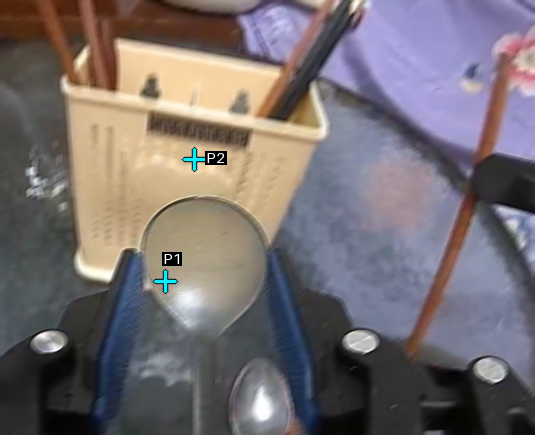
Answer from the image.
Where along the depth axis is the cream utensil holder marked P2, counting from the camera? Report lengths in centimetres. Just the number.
23.4
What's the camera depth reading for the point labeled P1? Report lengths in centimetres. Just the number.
13.1
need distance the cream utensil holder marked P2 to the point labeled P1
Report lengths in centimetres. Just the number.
11.5
